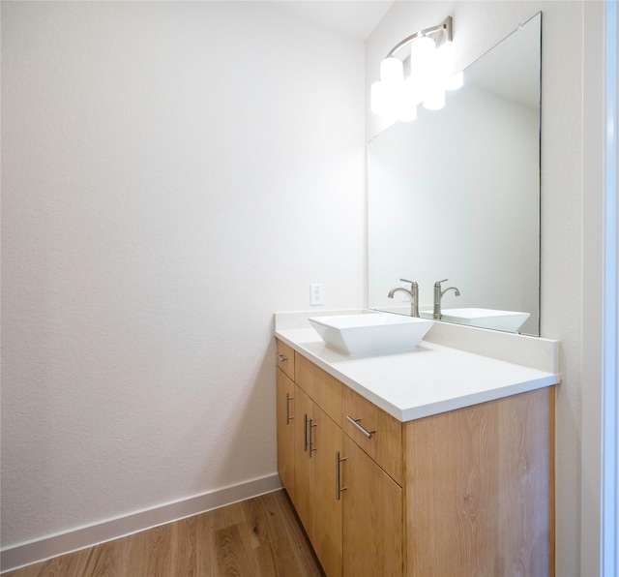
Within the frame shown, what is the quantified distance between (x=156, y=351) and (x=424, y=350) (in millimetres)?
1206

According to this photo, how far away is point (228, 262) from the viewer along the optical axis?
5.10 ft

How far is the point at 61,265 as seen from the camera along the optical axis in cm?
128

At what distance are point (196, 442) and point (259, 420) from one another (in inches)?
12.8

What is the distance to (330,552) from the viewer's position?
104 centimetres

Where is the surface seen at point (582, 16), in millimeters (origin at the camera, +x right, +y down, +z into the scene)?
(732, -727, 814)

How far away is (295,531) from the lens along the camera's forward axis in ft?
4.55

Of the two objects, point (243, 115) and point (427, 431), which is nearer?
point (427, 431)

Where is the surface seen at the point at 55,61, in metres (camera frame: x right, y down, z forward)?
(-1.05, -0.94, 1.26)

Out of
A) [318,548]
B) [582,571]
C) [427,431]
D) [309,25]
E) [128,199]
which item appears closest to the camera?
[427,431]

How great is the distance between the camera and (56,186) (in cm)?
127

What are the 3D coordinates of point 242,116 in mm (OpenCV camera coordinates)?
(-348, -889, 1573)

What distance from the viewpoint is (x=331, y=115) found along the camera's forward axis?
1.78 metres

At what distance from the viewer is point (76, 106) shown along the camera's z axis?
129 cm

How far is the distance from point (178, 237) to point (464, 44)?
4.77 feet

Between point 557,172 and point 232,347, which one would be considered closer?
point 557,172

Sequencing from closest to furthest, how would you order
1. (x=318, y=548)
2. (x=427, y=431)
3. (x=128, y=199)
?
(x=427, y=431), (x=318, y=548), (x=128, y=199)

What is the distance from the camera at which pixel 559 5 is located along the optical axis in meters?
0.88

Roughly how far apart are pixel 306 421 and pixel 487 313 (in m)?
0.83

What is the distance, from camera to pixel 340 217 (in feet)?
5.94

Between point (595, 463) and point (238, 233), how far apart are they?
5.06 ft

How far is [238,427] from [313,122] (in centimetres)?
172

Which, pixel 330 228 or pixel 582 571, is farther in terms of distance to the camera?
pixel 330 228
